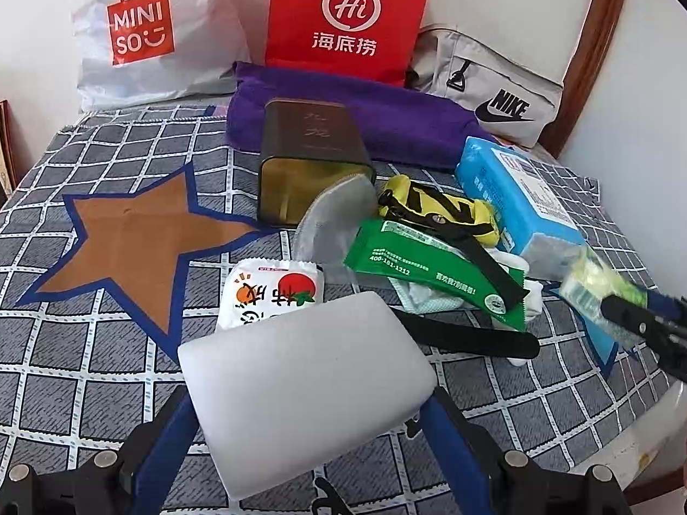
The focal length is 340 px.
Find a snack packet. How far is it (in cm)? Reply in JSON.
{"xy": [273, 293], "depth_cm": 19.4}
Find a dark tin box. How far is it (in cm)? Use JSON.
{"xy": [309, 163], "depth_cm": 20.5}
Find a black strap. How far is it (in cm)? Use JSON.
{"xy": [472, 343], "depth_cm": 20.0}
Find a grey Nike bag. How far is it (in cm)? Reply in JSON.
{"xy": [495, 88], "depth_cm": 42.4}
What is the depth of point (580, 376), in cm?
20.8
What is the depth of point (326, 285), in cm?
21.7
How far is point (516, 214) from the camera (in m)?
0.241
